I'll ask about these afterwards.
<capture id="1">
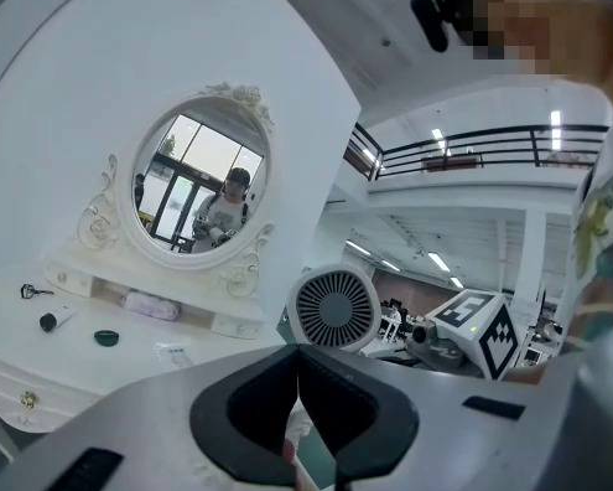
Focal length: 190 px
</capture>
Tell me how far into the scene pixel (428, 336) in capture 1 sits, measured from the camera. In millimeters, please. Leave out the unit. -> 162
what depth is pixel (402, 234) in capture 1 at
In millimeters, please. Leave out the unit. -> 3837
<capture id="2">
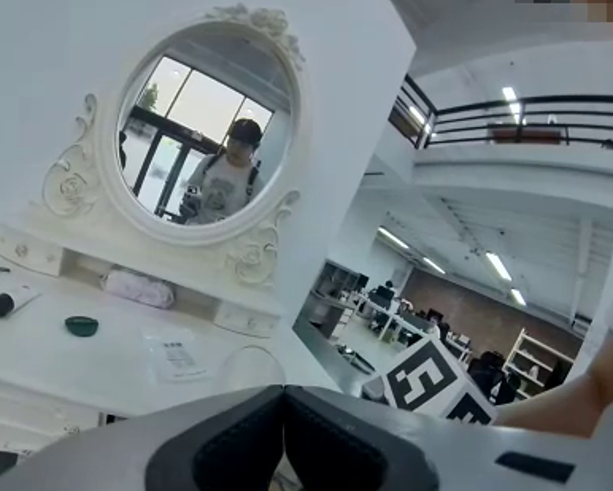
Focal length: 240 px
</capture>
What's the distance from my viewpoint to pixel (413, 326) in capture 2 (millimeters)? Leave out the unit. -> 4859
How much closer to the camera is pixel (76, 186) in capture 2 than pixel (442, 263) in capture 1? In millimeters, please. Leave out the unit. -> 3493
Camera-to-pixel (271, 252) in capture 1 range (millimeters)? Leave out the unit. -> 737
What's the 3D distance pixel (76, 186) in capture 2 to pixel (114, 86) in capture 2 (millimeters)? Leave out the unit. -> 261
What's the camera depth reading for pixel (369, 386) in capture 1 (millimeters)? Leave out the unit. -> 61
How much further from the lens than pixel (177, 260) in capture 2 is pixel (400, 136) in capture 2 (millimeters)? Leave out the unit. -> 2231
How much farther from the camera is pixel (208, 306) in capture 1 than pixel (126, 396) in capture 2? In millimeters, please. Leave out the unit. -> 280
